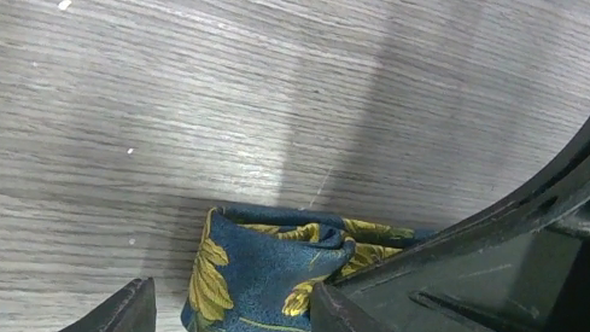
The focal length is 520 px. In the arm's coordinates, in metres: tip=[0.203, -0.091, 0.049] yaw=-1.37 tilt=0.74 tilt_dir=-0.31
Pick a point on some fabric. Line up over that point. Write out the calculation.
Fabric: at (273, 250)
Where the gripper would land: (205, 274)
Gap right in the image ≈ 0.019 m
Gap up in the image ≈ 0.008 m
Image right, in the arm's axes = (cos(yaw), sin(yaw)) = (cos(-1.37), sin(-1.37)) = (0.199, -0.980)
Image up, in the arm's axes = (-sin(yaw), cos(yaw)) = (0.980, 0.199)
Move = gap right * image right + gap up * image up = 0.019 * (0.199, -0.980) + 0.008 * (0.980, 0.199) = (0.012, -0.017) m
New position = tip + move = (0.203, -0.091) + (0.012, -0.017) = (0.215, -0.108) m
Distance to move = sqrt(0.012^2 + (-0.017)^2) = 0.021 m
Lined up already (within 0.02 m)? 0.021 >= 0.02, so no
